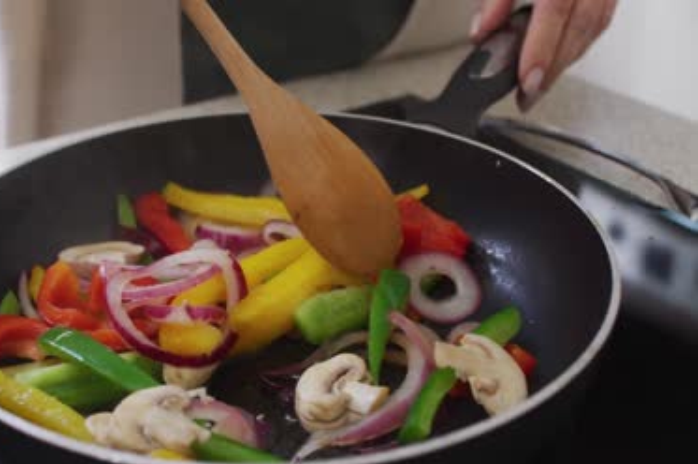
Operator: what's the real distance the sliced red onion at pixel (393, 401) to the sliced mushroom at pixel (148, 421)
Give it in mm. Digits only.
Robot: 108
Operator: From the camera, how far is the sliced red onion at pixel (393, 401)? Give it in mm. Digits only.
Robot: 620
Operator: What's the depth of the sliced mushroom at pixel (148, 421) in this frame? Give it in mm. Digits only.
Robot: 571
Operator: What depth would a depth sensor at the camera report for the point at (541, 193)? Give it in mm. Digits only.
Robot: 716
Operator: How far back from the lens is the point at (152, 287)? Give it in mm. Digits only.
Robot: 685
Operator: How far does the camera sit from the point at (485, 384)? Give it in mm. Digits only.
Robot: 620
Operator: What's the depth of the point at (320, 401) in this frame? Give it in mm. Digits only.
Robot: 606
